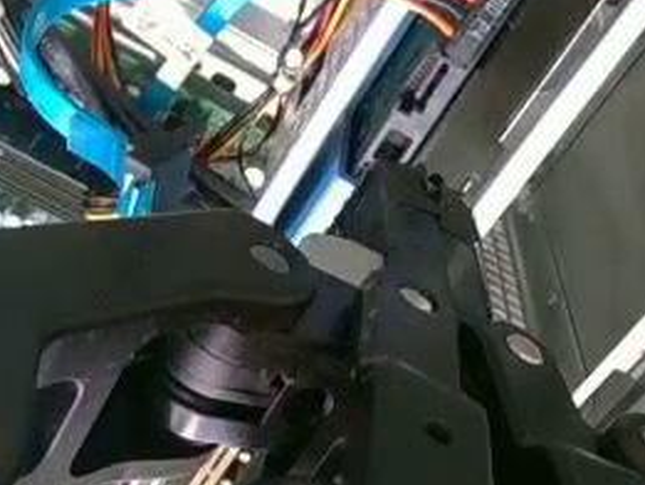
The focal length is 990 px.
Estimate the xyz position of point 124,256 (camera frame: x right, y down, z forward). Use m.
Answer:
(-0.020, 0.001, 0.100)

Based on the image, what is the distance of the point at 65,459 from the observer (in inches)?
3.76

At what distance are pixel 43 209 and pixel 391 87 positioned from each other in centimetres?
19.6

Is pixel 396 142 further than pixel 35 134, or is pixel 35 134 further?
pixel 35 134

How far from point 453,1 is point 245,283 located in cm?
9.4

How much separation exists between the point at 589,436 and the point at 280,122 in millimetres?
188

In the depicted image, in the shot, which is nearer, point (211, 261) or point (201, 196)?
point (211, 261)

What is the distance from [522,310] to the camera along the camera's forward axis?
0.301m

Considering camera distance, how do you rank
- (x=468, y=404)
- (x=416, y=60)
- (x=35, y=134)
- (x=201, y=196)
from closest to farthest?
(x=468, y=404), (x=416, y=60), (x=201, y=196), (x=35, y=134)

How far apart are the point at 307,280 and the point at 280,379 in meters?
0.013

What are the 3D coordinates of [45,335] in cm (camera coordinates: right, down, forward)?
(-2.4, 0.8, 8.4)

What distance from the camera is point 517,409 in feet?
0.369

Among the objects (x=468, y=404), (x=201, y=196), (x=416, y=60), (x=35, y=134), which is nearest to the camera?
(x=468, y=404)

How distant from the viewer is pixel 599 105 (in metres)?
0.344

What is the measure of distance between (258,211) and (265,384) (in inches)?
4.38

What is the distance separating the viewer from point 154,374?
10.7 cm

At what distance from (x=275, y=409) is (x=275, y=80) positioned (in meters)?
0.186

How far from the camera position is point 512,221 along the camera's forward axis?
356mm

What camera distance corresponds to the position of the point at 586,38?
18.9 centimetres

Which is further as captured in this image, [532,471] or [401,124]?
[401,124]

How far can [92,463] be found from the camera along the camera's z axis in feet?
0.332

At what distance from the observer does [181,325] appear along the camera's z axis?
0.330ft

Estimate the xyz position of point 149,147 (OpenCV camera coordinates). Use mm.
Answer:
(-29, -16, 169)
